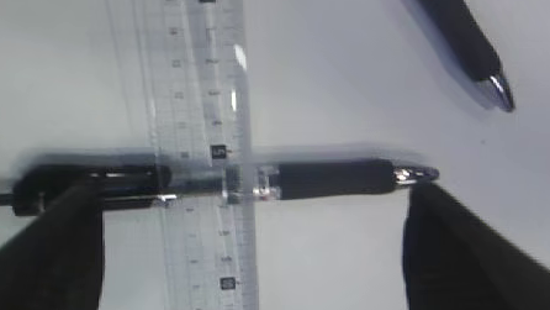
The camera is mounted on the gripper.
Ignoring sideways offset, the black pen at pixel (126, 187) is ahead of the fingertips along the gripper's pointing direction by 67 mm.
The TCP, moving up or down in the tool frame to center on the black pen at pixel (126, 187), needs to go 33 mm down.
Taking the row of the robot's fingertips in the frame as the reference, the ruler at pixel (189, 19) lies above it.
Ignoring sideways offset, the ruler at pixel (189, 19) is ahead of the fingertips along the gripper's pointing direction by 83 mm.
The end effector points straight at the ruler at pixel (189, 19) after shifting 20 mm left and 18 mm up.
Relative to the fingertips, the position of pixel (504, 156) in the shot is higher.
